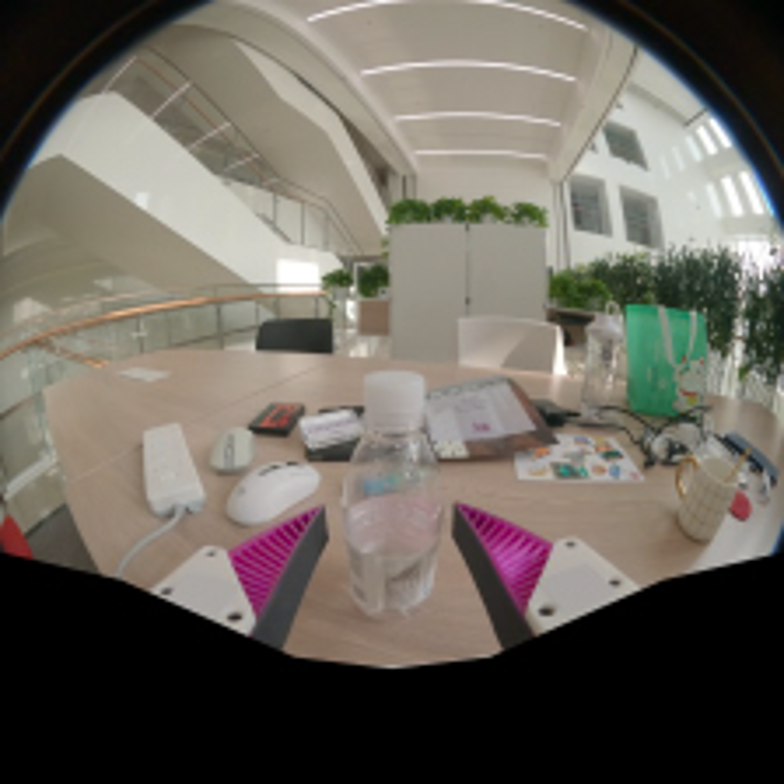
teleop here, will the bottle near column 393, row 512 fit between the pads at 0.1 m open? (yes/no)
Yes

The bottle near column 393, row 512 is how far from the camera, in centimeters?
Roughly 14 cm.

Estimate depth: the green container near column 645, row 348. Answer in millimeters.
It's about 499 mm away.

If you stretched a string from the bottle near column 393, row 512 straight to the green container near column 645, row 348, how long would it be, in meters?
Approximately 0.68 m.

